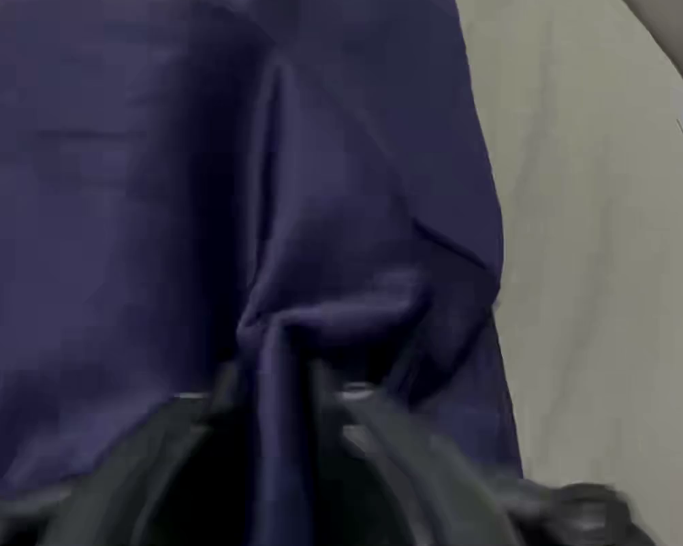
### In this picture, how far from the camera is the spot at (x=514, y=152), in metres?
Depth: 0.192 m.

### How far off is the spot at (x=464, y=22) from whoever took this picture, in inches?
That's 9.3 in.

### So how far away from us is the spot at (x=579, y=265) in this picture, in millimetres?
The spot at (x=579, y=265) sits about 171 mm away.

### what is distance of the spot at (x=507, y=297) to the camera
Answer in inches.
I'd estimate 6.4 in.

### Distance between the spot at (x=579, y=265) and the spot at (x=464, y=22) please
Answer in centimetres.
I get 18.9 cm.

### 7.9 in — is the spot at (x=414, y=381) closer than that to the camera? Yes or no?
Yes.

